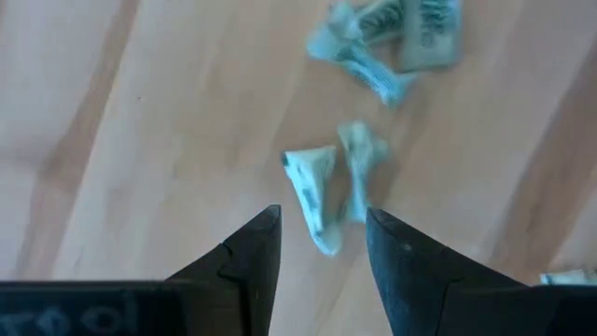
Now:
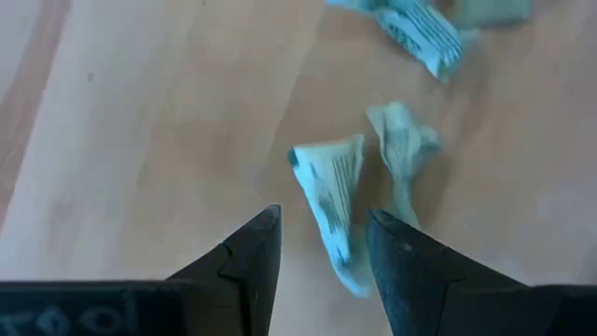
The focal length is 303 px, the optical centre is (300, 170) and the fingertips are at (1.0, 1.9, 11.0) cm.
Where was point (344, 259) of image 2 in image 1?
[318, 229]
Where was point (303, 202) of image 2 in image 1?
[292, 190]
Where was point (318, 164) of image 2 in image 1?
[302, 165]
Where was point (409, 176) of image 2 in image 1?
[365, 174]
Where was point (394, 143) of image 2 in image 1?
[354, 152]
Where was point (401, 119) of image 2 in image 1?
[361, 135]
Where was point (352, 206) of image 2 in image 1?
[325, 194]
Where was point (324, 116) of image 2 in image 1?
[306, 131]
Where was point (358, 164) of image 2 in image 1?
[330, 166]
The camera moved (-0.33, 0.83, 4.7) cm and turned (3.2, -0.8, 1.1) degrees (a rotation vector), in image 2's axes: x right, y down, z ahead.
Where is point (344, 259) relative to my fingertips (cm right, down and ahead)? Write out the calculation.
Match in image 1: (318, 229)
Lens distortion: small
With the camera's turn undone = (318, 229) rotated by (-3.2, 0.8, -1.1) degrees = (324, 246)
Parallax in x = 324 - 344 = -20 px
Pixels from centre = 324 - 300 = 24 px
Depth = (focal length * move right - pixels from centre * move ahead) / parallax = (303 * (-0.33) - 24 * 4.7) / (-20) = (-99.99 - 112.8) / (-20) = -212.79 / (-20) = 10.6 cm
Right of the camera = (x - centre x) * depth / focal length = (344 - 300) * 10.6 / 303 = 1.5 cm
Down from the camera = (y - centre y) * depth / focal length = (259 - 170) * 10.6 / 303 = 3.1 cm
From the fingertips = (right, down, depth) - fingertips = (1.5, 3.1, 10.6) - (1.0, 1.9, 11.0) = (0.5, 1.2, -0.4) cm
Between the fingers? maybe
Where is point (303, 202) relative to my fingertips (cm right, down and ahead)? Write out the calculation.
Match in image 1: (292, 190)
Lens distortion: small
With the camera's turn undone = (292, 190) rotated by (-3.2, 0.8, -1.1) degrees = (297, 207)
Parallax in x = 297 - 303 = -6 px, too small to triangulate
Estimated depth ≈ 11.8 cm
Right of the camera = (x - centre x) * depth / focal length = (303 - 300) * 11.8 / 303 = 0.1 cm
Down from the camera = (y - centre y) * depth / focal length = (202 - 170) * 11.8 / 303 = 1.2 cm
From the fingertips = (right, down, depth) - fingertips = (0.1, 1.2, 11.8) - (1.0, 1.9, 11.0) = (-0.9, -0.7, 0.8) cm
Between the fingers? maybe
